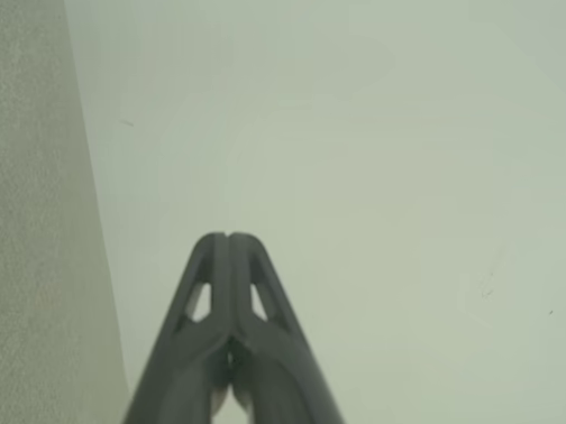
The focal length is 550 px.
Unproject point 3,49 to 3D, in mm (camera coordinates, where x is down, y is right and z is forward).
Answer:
(-79, -133, 246)

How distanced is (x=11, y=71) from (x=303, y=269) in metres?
0.573

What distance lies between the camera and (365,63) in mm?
604

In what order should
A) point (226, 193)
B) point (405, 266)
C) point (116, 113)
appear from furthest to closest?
point (405, 266), point (226, 193), point (116, 113)

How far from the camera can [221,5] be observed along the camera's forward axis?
55.0 centimetres

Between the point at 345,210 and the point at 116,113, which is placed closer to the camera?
the point at 116,113

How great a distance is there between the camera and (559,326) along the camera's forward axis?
87.4cm

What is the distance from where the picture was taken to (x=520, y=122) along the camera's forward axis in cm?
66.1

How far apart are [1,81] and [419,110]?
1.625 ft

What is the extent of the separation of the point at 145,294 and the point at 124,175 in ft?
0.693

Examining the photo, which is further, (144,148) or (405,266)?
(405,266)

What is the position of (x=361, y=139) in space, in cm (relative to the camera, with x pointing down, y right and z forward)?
(-8.7, 9.2, 66.3)

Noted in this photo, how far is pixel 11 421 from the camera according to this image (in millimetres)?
278

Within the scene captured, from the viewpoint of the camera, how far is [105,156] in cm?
64.3

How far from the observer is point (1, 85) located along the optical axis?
24.4cm

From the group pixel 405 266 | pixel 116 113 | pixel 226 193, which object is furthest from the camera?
pixel 405 266

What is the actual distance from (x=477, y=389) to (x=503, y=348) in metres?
0.082

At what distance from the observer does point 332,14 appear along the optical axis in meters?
0.568

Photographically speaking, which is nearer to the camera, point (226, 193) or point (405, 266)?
point (226, 193)

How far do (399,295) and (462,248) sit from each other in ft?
0.372

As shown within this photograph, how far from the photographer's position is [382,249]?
77.0cm

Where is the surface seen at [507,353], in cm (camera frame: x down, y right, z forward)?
(21.8, 34.4, 90.4)

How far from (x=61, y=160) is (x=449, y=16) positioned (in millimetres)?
428
